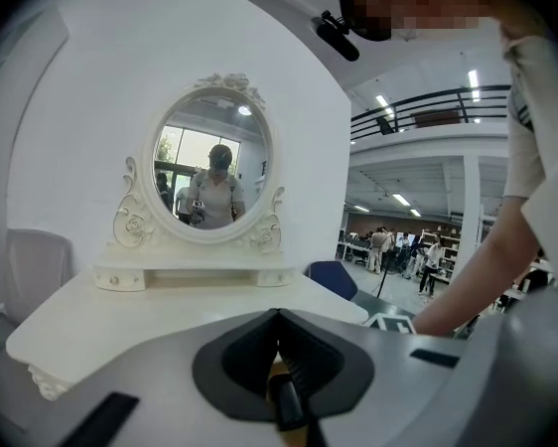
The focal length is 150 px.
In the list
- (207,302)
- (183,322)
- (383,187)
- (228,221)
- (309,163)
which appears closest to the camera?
(183,322)

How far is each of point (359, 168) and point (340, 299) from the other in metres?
3.147

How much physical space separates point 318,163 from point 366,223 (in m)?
5.912

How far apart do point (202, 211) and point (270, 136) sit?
41.2 centimetres

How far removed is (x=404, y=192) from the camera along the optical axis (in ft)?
11.702

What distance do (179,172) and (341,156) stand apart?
898 millimetres

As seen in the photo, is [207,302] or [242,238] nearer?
[207,302]

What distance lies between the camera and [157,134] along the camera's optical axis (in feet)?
1.268

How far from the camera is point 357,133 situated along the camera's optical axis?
290.3 centimetres

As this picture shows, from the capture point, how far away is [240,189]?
586 millimetres

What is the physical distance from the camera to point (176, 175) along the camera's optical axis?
1.526 ft

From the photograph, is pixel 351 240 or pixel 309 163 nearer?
pixel 309 163

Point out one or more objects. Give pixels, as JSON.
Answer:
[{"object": "oval mirror", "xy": [211, 170]}]

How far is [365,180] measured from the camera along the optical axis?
11.773 feet

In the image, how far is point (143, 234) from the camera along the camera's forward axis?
15.90 inches

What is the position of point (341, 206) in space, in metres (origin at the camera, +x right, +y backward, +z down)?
(0.402, -0.937, -0.116)

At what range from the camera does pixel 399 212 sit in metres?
4.934

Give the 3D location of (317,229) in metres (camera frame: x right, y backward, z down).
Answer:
(0.215, -0.827, 0.035)
